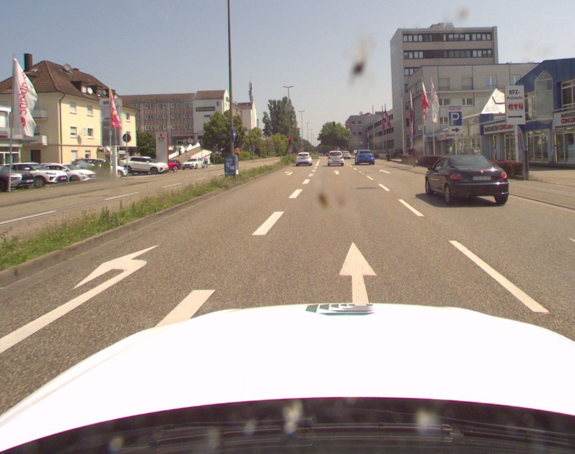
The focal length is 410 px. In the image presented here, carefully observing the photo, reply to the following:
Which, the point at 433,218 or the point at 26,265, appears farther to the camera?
the point at 433,218

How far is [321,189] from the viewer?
54.8 feet

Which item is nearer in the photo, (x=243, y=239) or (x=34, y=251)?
(x=34, y=251)

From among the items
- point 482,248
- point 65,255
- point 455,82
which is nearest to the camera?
point 482,248

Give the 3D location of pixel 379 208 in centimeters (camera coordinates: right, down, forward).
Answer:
(244, -48, 1073)

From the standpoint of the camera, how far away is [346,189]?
1597cm

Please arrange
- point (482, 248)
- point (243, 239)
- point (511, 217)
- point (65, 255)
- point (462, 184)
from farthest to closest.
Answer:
point (462, 184) → point (511, 217) → point (243, 239) → point (65, 255) → point (482, 248)

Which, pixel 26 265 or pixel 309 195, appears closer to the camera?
pixel 26 265

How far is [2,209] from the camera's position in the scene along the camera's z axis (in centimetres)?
1618

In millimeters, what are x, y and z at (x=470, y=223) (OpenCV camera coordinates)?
(3762, -50, 8170)

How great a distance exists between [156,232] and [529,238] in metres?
6.84

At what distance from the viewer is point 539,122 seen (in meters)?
27.3

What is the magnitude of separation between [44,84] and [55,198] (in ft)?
118

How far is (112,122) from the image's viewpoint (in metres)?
31.5

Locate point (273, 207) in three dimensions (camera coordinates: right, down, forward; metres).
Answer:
(-0.34, -0.57, 11.59)

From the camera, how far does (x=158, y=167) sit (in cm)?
4258

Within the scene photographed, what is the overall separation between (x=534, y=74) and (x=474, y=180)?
2388cm

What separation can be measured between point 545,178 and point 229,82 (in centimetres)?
1464

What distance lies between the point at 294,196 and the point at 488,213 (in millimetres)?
6611

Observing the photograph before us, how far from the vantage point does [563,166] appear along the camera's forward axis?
23.7 metres

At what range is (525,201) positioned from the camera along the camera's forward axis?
11.0 meters

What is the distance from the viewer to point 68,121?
4969 centimetres

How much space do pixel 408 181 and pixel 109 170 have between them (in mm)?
22766
